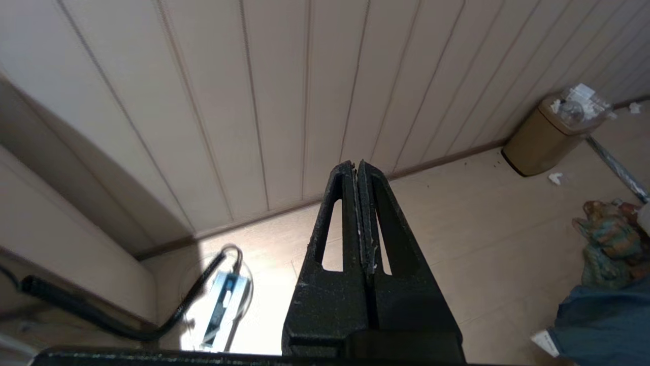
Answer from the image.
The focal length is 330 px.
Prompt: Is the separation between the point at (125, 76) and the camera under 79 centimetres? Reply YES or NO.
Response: YES.

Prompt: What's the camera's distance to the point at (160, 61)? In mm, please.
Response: I'd estimate 527 millimetres.

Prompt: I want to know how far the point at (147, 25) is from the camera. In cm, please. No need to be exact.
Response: Close to 48 centimetres.

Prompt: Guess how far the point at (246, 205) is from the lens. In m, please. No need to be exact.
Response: Approximately 0.94 metres.

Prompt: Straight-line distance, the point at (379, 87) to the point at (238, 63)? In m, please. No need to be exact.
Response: I'd say 0.33 metres.

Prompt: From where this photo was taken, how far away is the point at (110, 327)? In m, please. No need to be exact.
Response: Estimated at 0.65 metres.

